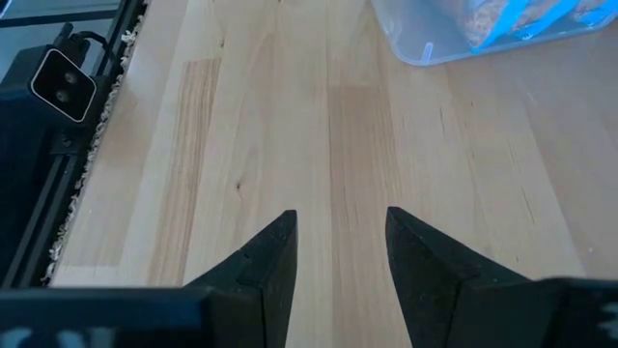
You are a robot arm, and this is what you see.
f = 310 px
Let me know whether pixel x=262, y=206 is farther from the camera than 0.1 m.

yes

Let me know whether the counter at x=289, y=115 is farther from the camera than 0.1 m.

yes

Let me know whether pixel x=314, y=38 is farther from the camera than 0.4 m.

no

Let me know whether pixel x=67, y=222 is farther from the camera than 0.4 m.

no

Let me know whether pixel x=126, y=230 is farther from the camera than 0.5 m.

no

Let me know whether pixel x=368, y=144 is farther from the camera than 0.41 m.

no

